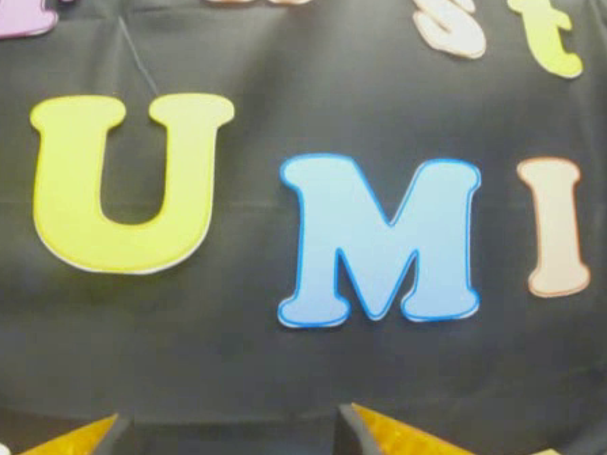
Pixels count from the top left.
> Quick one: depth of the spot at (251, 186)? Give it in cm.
60.5 cm
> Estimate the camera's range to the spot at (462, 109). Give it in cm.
69.3 cm
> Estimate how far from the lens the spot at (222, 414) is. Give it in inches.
23.6 in
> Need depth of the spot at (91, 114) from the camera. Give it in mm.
553 mm
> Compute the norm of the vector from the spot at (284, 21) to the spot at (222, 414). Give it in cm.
71.1 cm
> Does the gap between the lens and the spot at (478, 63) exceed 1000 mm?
nope
